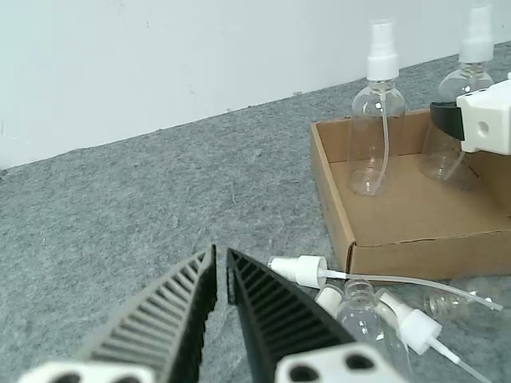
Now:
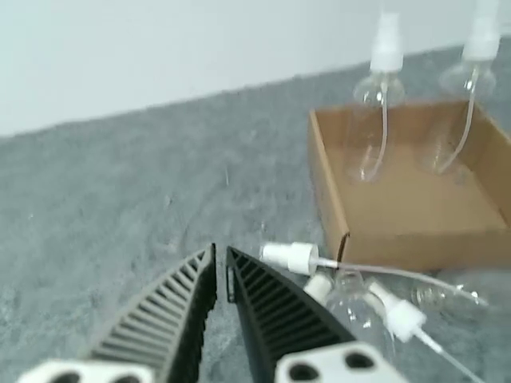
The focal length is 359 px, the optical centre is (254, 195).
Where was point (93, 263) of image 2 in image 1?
[102, 287]
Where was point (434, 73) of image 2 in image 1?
[434, 83]
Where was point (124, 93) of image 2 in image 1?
[130, 120]
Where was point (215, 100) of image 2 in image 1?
[218, 121]
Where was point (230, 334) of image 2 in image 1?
[240, 352]
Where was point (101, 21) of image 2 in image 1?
[104, 52]
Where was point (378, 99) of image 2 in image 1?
[377, 109]
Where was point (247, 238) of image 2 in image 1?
[254, 254]
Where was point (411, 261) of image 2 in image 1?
[422, 269]
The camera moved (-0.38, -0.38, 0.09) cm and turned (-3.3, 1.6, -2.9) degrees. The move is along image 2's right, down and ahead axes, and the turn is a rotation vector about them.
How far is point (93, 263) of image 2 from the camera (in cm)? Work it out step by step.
Match in image 1: (102, 287)
Lens distortion: small
Corrected for the turn = (102, 287) rotated by (3.3, -1.6, 2.9) degrees = (88, 258)
Disparity in x = 88 - 93 = -5 px, too small to triangulate
Depth by eye: about 27.0 cm
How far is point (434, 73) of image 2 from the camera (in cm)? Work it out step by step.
Match in image 1: (434, 83)
Lens distortion: small
Corrected for the turn = (434, 83) rotated by (3.3, -1.6, 2.9) degrees = (431, 71)
Disparity in x = 431 - 434 = -3 px, too small to triangulate
Depth by eye: about 44.1 cm
